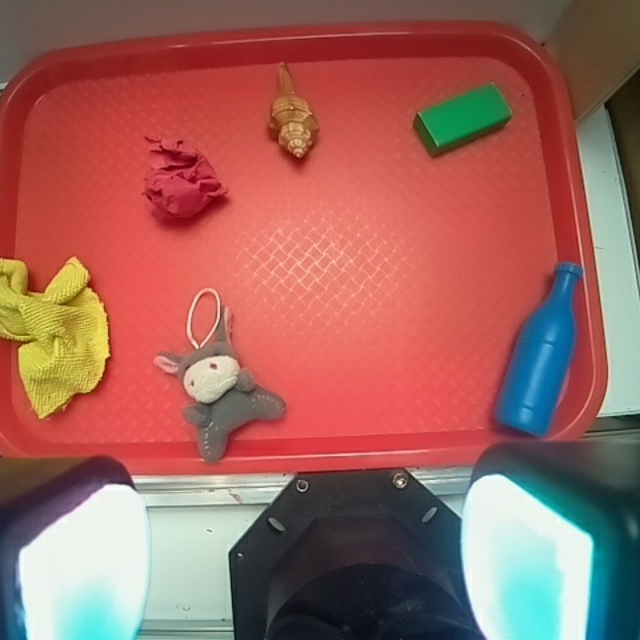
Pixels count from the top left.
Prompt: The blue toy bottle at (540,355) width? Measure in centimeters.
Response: about 3.4 centimeters

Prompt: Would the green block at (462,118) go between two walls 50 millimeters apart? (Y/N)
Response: Y

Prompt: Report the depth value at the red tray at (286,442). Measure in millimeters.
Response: about 279 millimeters

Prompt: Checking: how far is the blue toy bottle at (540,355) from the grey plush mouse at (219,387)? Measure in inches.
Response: about 7.5 inches

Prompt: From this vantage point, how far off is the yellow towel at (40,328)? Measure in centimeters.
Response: about 27.2 centimeters

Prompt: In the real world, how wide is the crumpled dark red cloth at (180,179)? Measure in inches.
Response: about 1.9 inches

